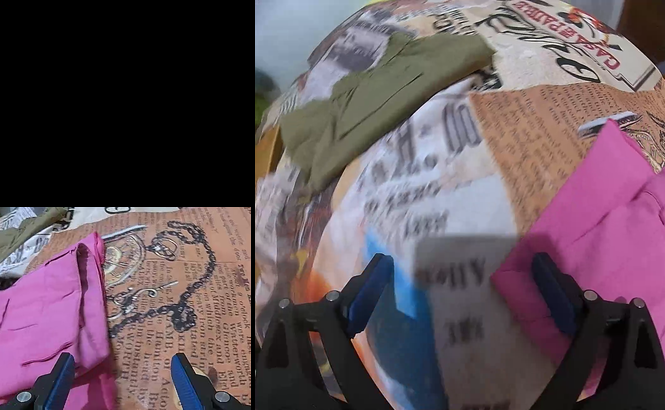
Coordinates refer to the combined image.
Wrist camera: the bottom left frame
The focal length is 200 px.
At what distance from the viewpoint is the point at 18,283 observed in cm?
23.9

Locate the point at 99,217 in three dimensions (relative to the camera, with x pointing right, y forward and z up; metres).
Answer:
(-0.052, 0.380, 0.184)

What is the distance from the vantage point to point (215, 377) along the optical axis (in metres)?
0.147

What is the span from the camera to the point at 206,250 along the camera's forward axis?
0.827 feet

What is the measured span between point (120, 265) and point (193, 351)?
152mm

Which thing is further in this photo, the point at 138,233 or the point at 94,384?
the point at 138,233

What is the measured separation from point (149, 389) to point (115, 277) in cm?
14.7

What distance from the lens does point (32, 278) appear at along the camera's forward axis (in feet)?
0.761

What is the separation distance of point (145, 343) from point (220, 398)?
0.102 metres

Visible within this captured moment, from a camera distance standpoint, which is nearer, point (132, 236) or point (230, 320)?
point (230, 320)

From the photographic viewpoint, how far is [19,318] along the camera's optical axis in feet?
0.648

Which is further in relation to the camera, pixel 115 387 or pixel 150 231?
pixel 150 231

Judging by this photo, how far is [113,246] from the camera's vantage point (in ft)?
0.991

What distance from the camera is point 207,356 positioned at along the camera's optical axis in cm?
16.1

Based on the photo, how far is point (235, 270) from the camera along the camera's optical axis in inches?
8.64

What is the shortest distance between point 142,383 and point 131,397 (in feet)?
0.047

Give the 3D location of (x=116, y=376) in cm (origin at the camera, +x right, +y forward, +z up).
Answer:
(-0.7, 15.6, -5.5)
